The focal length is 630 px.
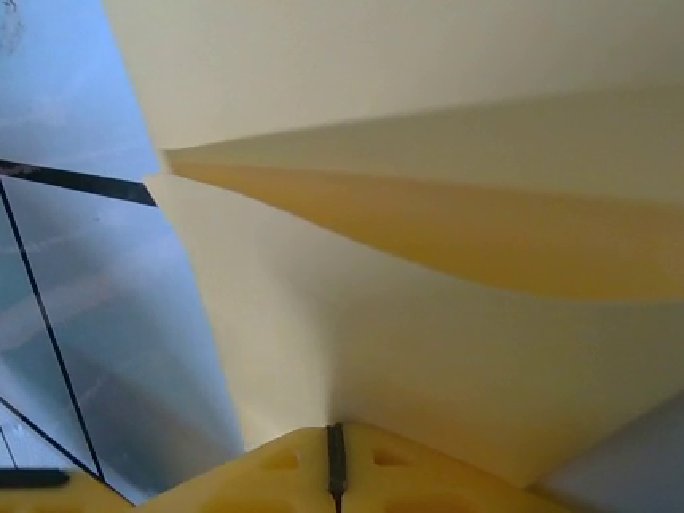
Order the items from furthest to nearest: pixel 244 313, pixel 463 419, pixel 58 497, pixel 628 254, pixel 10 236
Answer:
pixel 10 236
pixel 58 497
pixel 244 313
pixel 463 419
pixel 628 254

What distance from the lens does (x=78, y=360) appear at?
16.3 centimetres

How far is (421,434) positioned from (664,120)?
0.05 metres

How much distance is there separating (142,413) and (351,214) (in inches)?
3.82

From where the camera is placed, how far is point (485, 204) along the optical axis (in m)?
0.06

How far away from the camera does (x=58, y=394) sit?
187 millimetres

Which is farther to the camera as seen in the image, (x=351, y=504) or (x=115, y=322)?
(x=115, y=322)

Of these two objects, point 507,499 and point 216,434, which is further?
point 216,434

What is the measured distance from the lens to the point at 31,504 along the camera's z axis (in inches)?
4.78

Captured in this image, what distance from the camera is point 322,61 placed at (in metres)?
0.07

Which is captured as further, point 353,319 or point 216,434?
point 216,434

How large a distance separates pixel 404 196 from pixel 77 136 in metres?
0.07

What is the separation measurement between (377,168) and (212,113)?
2.9 centimetres

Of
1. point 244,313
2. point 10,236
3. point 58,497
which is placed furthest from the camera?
point 10,236

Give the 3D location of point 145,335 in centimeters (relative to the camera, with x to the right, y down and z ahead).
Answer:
(-4.0, 1.6, 12.9)

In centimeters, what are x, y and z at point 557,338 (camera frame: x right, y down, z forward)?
(2.1, 0.8, 6.3)

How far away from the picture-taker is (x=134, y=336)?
0.438 feet

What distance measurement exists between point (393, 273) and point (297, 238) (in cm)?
1.5

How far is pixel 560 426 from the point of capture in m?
0.07

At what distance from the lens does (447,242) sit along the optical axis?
0.220 feet

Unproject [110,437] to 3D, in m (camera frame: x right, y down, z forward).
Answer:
(-0.063, 0.049, 0.170)

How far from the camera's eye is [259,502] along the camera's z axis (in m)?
0.07

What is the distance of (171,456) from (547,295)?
0.11 meters
